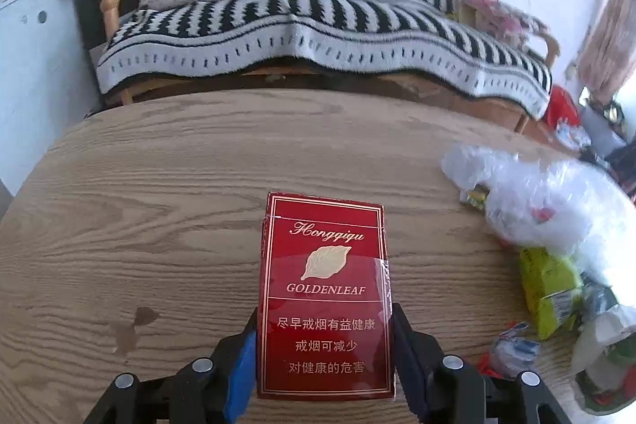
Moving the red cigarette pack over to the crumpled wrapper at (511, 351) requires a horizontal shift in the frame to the right.
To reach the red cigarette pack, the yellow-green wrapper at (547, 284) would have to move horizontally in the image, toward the left.
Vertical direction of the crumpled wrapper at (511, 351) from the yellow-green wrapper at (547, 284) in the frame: down
